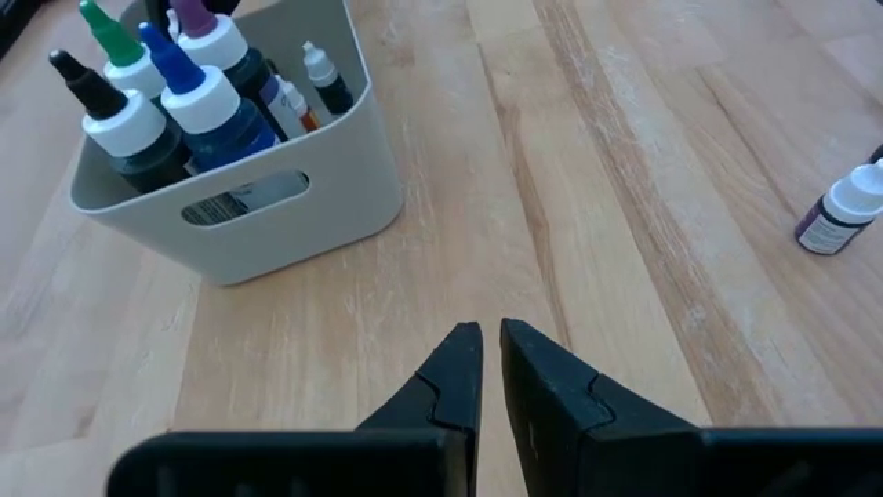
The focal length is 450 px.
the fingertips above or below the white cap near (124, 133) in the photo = Below.
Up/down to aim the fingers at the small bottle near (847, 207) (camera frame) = Up.
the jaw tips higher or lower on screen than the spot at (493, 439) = Higher.
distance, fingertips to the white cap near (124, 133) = 17 cm.
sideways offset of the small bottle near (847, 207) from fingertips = 14 cm to the right.
